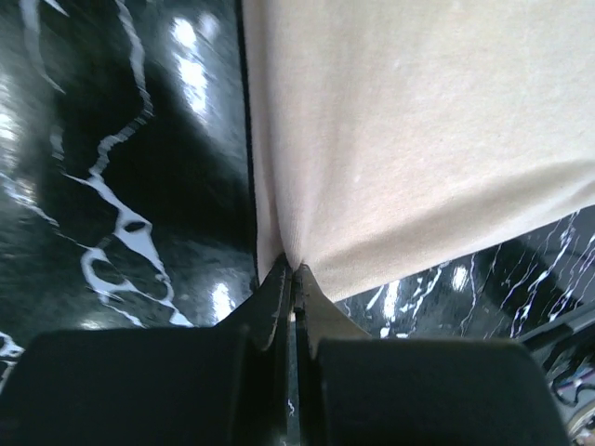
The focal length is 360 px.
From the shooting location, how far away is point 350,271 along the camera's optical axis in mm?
173

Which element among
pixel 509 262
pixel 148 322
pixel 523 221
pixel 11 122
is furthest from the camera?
pixel 509 262

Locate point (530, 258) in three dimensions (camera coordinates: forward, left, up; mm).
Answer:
(266, -171, -24)

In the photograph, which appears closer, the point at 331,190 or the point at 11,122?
the point at 11,122

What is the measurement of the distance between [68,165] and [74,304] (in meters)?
0.05

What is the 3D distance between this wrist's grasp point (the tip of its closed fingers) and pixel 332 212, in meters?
0.03

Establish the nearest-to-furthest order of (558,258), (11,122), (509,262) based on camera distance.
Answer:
(11,122) → (509,262) → (558,258)

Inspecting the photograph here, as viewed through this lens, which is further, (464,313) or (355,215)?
(464,313)

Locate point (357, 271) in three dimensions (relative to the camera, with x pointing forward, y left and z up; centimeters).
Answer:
(17.5, -2.8, -2.2)

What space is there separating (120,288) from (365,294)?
12.1 cm

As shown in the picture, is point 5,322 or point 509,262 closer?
point 5,322

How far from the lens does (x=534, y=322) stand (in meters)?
0.34

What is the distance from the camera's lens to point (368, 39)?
124 mm

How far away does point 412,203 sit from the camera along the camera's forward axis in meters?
0.17

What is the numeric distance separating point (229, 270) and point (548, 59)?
0.17 meters

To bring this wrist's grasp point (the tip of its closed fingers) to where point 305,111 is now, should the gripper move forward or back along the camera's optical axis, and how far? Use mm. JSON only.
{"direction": "back", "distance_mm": 24}

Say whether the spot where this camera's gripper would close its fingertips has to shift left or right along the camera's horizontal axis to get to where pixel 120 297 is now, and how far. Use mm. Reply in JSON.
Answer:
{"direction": "left", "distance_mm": 63}

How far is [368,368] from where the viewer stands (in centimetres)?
3.7

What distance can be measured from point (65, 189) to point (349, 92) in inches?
3.83

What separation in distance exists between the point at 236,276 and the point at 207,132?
0.06m

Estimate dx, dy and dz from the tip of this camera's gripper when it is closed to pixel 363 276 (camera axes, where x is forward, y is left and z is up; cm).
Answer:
(2.8, -3.4, -0.5)

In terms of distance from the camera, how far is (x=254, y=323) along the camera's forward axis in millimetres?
85

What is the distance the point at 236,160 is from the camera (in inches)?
4.92

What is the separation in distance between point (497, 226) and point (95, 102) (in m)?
0.20

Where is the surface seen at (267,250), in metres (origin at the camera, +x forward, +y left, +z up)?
(0.148, 0.013, -0.010)

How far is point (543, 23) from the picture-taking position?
0.15m

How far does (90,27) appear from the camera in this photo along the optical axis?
0.09 meters
